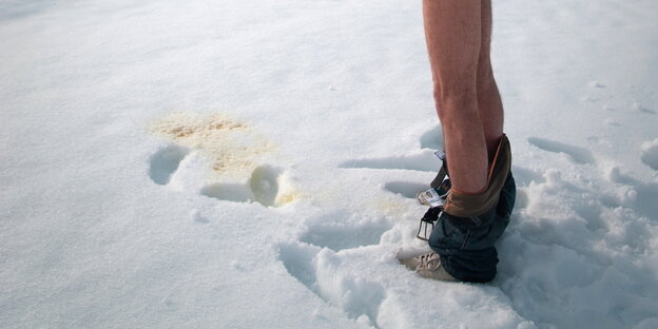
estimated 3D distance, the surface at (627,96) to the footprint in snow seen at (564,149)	1.9 ft
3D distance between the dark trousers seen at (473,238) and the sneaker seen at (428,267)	0.5 ft
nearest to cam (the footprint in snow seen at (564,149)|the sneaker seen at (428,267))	the sneaker
